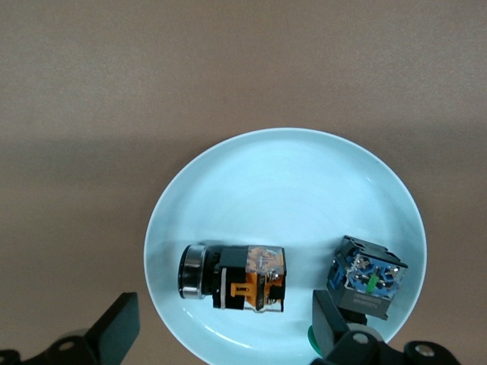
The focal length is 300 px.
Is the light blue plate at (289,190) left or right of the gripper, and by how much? 3.9 centimeters right
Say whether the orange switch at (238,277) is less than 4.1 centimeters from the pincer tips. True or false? true
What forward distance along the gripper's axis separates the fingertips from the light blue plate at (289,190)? approximately 3.9 centimeters
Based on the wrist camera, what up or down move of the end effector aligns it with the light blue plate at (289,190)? 5.6 centimeters up
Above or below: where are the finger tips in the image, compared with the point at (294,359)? above
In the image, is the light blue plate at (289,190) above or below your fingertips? above
